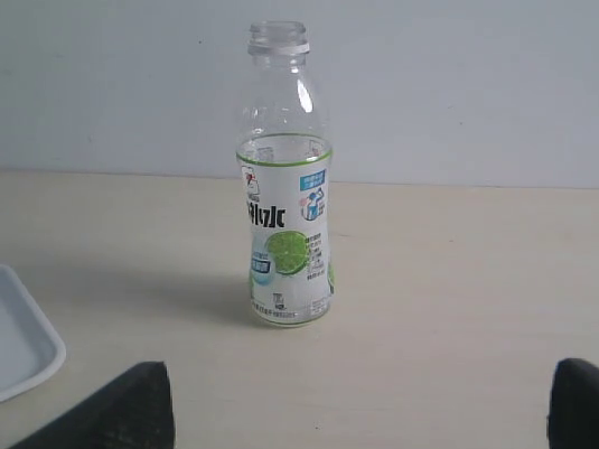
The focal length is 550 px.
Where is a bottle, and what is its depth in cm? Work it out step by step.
Position in the image: (284, 150)
Opposite edges: (283, 21), (285, 325)
Size in pixels = √((285 - 283)² + (325 - 21)²) = 304 px
Actual size ≈ 22.2 cm
Distance from the camera = focal length × actual size / size in pixels = 550 × 22.2 / 304 = 40.2 cm
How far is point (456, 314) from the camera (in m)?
0.464
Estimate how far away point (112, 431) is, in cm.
8.6
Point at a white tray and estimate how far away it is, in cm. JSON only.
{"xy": [30, 346], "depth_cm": 42.2}
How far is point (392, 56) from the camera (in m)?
0.619
